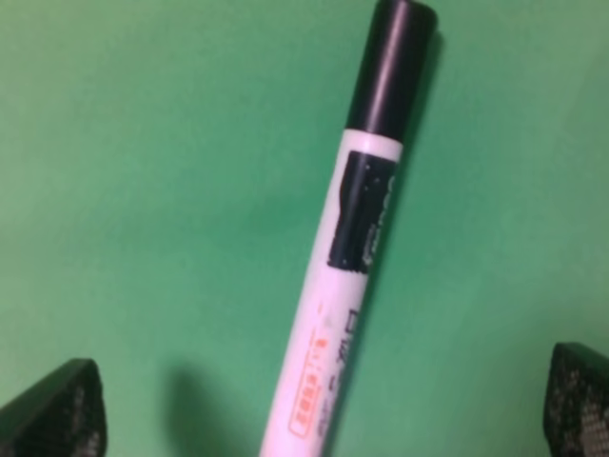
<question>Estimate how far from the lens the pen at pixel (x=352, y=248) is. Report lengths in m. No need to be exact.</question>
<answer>roughly 0.14 metres</answer>
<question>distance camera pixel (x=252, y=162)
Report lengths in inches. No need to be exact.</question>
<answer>roughly 6 inches</answer>
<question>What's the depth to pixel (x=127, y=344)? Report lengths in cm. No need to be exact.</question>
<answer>roughly 15 centimetres</answer>
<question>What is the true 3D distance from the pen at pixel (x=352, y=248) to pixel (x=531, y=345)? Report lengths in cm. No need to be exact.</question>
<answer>roughly 6 centimetres</answer>
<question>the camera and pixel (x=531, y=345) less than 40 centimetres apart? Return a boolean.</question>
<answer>true</answer>
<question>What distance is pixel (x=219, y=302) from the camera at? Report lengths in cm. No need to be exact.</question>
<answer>roughly 15 centimetres</answer>
